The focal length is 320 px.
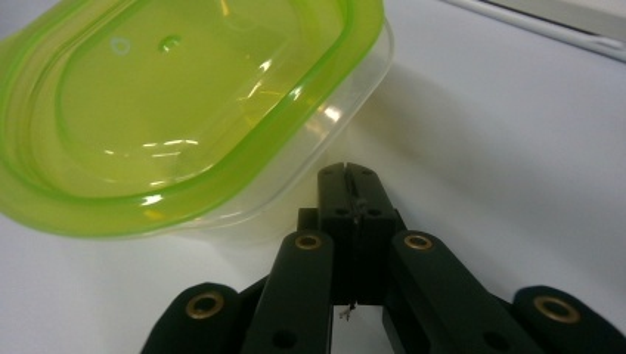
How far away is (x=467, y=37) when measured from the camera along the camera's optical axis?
0.143 meters

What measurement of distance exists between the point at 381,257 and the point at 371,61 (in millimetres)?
94

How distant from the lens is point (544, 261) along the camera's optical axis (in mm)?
95

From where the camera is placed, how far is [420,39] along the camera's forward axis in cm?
14.8

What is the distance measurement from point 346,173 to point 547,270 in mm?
65

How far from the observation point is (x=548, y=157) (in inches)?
4.30

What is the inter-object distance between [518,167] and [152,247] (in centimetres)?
13.3

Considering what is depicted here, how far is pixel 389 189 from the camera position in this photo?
0.116 meters

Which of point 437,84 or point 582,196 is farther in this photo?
point 437,84

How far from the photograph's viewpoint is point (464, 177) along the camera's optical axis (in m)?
0.112

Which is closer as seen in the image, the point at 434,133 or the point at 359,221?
the point at 359,221

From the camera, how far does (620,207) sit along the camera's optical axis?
97mm

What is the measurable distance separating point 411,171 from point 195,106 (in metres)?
0.103

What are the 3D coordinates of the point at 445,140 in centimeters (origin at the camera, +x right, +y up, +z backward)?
(5.0, 1.3, -12.1)

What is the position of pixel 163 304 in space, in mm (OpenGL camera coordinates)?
(-53, -46, -113)

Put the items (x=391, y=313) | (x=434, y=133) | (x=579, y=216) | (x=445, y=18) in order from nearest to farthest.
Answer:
(x=391, y=313), (x=579, y=216), (x=434, y=133), (x=445, y=18)

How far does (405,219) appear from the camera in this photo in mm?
110
